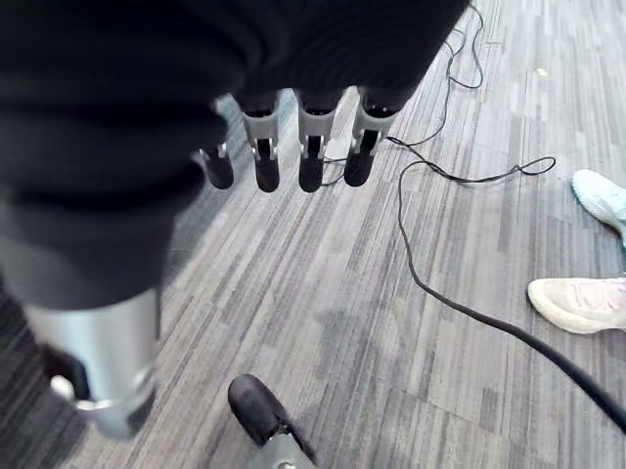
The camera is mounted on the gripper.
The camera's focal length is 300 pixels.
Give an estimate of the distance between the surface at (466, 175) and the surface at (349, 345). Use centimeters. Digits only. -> 58.1
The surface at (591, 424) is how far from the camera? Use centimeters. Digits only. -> 57.1
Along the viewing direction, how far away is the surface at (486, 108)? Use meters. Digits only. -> 0.980
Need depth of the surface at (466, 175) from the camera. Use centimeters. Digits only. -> 84.3
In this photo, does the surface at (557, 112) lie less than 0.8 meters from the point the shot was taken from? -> no
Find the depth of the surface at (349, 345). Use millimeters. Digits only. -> 605
